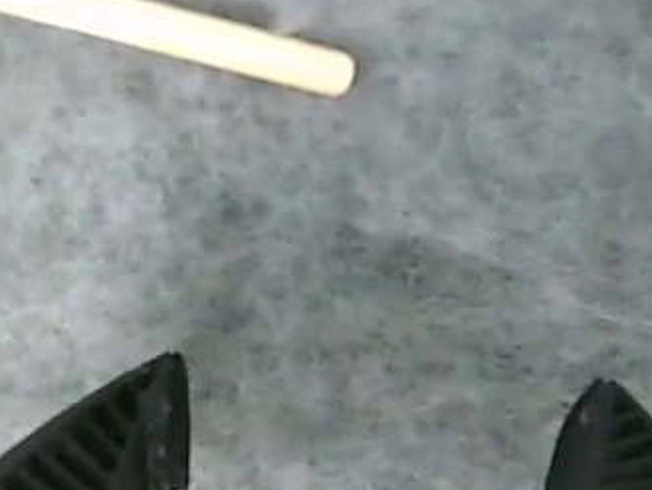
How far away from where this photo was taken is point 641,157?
0.413ft

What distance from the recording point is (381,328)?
0.127 metres

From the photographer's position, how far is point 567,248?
0.127 meters

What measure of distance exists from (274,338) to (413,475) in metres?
0.029

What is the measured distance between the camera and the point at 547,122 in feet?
0.406

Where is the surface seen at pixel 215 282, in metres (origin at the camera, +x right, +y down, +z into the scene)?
(-0.015, 0.005, 0.123)

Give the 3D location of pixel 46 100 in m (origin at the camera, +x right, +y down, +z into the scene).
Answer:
(-0.037, -0.019, 0.116)

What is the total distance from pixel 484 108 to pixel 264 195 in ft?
0.104

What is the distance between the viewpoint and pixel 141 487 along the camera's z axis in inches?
4.27

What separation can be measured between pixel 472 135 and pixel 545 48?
0.015 m

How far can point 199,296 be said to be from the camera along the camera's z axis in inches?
4.85

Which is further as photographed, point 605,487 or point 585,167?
point 585,167

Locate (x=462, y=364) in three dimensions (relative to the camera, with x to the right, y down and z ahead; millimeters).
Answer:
(19, 17, 129)

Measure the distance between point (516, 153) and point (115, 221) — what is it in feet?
0.182

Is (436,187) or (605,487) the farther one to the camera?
(436,187)

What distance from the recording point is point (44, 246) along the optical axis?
0.394ft

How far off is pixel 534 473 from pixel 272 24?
0.074 m

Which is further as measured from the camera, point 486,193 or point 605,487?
point 486,193

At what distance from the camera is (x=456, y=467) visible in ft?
0.433

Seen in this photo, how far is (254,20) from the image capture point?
117 mm

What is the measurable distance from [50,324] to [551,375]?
0.234ft
